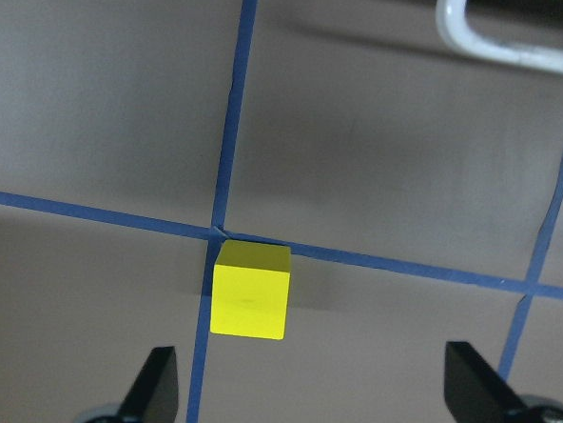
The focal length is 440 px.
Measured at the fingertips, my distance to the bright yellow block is 13.7 cm.
